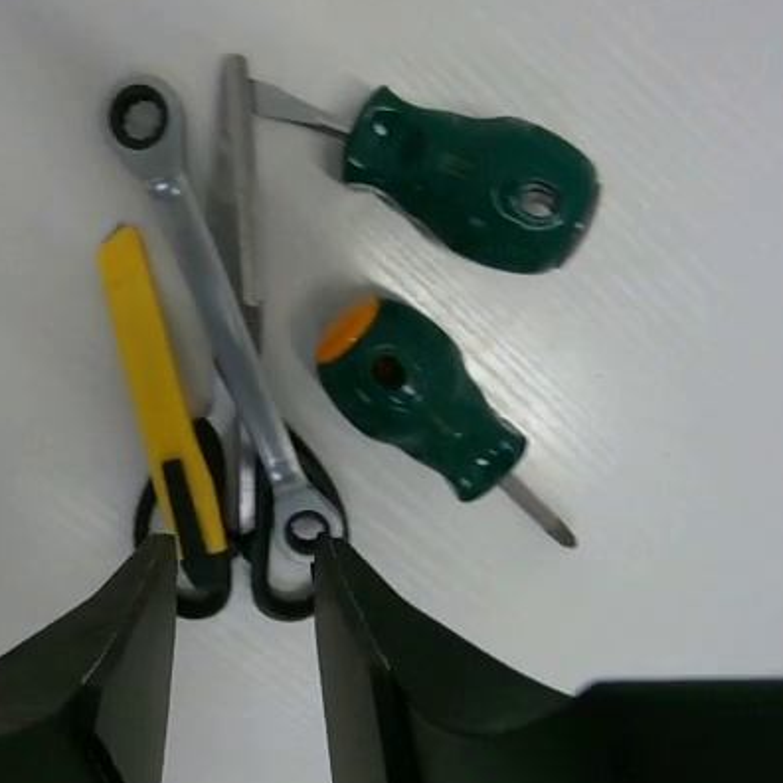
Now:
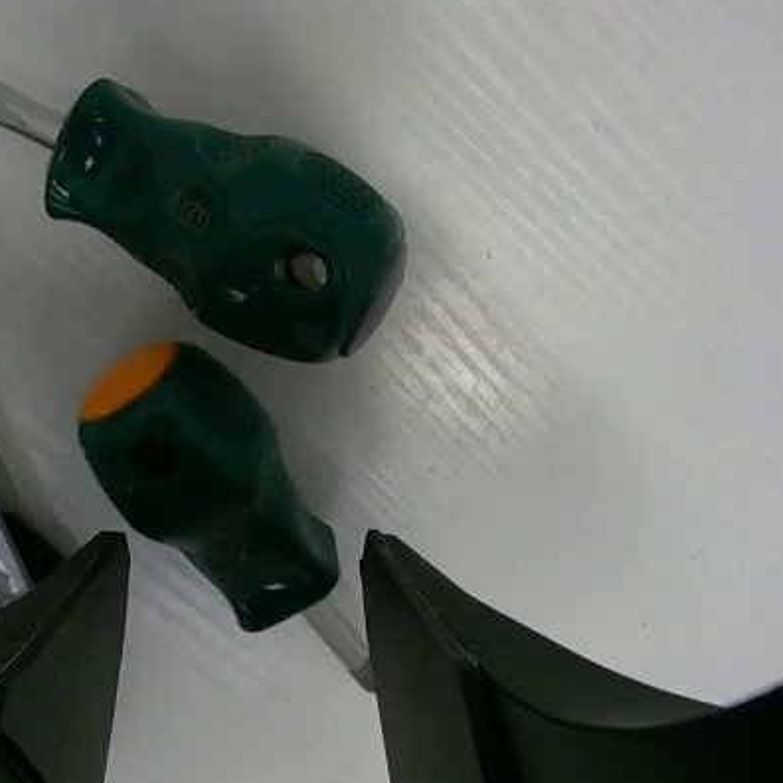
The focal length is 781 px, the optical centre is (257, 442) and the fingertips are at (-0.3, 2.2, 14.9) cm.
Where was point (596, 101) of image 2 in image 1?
[714, 88]
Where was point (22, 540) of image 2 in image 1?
[294, 439]
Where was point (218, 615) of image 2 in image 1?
[437, 496]
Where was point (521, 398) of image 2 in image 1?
[667, 307]
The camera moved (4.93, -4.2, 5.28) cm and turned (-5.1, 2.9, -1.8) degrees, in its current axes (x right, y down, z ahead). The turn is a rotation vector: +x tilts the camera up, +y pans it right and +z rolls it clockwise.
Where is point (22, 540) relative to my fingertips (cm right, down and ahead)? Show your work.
Match in image 1: (294, 439)
Lens distortion: small
Without the rotation = (294, 439) rotated by (5.1, -2.9, 1.8) degrees = (256, 370)
Shift in x = 256 - 22 = 234 px
Pixels from centre = 256 - 257 = -1 px
Depth = (focal length * move right - pixels from centre * move ahead) / shift = (781 * 4.93 - (-1) * 5.28) / 234 = (3850.33 - (-5.28)) / 234 = 3855.61 / 234 = 16.5 cm
Right of the camera = (x - centre x) * depth / focal length = (22 - 257) * 16.5 / 781 = -5.0 cm
Down from the camera = (y - centre y) * depth / focal length = (540 - 442) * 16.5 / 781 = 2.1 cm
From the fingertips = (right, down, depth) - fingertips = (-5.0, 2.1, 16.5) - (-0.3, 2.2, 14.9) = (-4.7, -0.1, 1.6) cm
If I closed now, would that point be between the fingertips? maybe
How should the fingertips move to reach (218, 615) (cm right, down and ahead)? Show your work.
Match in image 1: (437, 496)
Lens distortion: small
Without the rotation = (437, 496) rotated by (5.1, -2.9, 1.8) degrees = (395, 431)
Shift in y = 431 - 615 = -184 px
Pixels from centre = 431 - 442 = -11 px
Depth = (focal length * move down - pixels from centre * move ahead) / shift = (781 * (-4.2) - (-11) * 5.28) / (-184) = (-3280.2 - (-58.08)) / (-184) = -3222.12 / (-184) = 17.5 cm
Right of the camera = (x - centre x) * depth / focal length = (218 - 257) * 17.5 / 781 = -0.9 cm
Down from the camera = (y - centre y) * depth / focal length = (615 - 442) * 17.5 / 781 = 3.9 cm
From the fingertips = (right, down, depth) - fingertips = (-0.9, 3.9, 17.5) - (-0.3, 2.2, 14.9) = (-0.6, 1.7, 2.6) cm
If I closed now, would that point be between the fingertips? no
